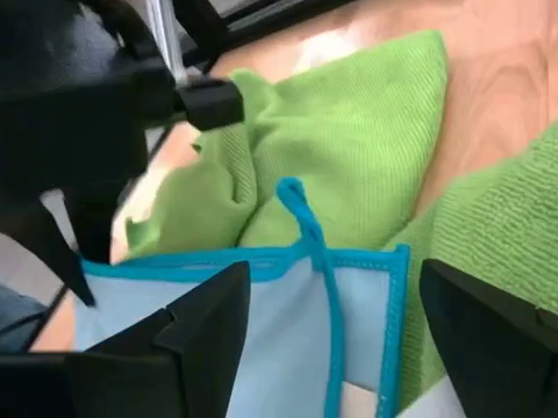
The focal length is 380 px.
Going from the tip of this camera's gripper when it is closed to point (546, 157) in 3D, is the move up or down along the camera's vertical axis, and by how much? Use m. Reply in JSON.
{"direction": "up", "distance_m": 0.035}

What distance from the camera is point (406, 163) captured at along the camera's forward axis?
0.17 metres

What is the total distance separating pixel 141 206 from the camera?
0.33 m

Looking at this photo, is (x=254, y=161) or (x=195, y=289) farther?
(x=254, y=161)

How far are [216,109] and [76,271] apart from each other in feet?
0.32

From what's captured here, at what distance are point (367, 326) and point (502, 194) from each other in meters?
0.06

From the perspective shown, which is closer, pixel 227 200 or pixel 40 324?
pixel 227 200

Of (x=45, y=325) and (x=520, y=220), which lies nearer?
(x=520, y=220)

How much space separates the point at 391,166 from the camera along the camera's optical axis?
6.74 inches

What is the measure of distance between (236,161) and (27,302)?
30.25 inches

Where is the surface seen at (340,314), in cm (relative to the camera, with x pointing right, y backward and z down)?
(2.1, -13.0, 3.7)

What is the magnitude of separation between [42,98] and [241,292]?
68mm

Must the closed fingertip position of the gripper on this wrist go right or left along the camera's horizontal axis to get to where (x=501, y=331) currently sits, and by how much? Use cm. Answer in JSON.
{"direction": "right", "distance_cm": 2.5}

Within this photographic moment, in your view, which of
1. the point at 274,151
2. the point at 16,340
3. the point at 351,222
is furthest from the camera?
the point at 16,340

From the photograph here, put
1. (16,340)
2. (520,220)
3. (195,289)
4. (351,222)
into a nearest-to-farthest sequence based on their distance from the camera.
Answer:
(195,289), (520,220), (351,222), (16,340)

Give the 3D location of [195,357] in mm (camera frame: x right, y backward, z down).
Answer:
(-14, -66, 26)

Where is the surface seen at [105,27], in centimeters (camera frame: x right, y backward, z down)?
(-5.6, -12.3, -5.8)

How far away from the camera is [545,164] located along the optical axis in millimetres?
111

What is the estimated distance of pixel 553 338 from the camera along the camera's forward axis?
0.194 ft

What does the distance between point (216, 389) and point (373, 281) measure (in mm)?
68

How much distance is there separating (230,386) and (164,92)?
83 mm

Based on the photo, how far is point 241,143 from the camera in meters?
0.21

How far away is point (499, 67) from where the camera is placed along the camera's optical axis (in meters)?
0.20

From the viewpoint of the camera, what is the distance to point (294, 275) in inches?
5.65

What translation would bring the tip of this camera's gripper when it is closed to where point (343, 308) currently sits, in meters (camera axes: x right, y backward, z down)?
(0.006, -0.023, 0.016)

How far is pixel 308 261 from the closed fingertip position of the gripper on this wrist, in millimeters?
33

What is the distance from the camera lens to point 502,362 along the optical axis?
0.07 meters
